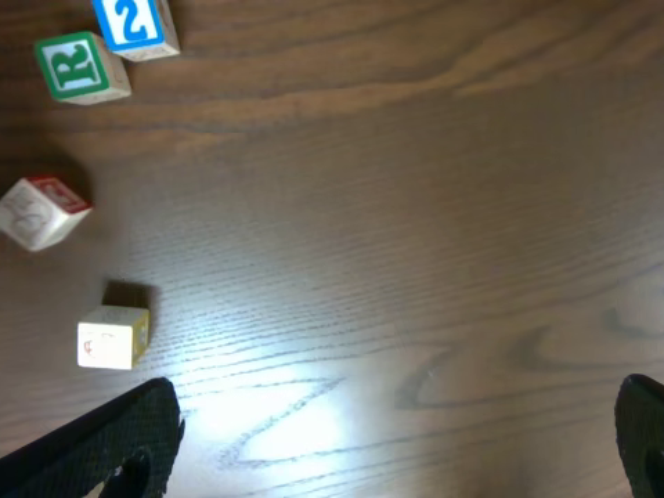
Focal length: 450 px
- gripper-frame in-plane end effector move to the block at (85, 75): 0.163 m left; 0.056 m up
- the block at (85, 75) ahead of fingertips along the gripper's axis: 0.179 m
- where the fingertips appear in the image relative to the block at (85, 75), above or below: below
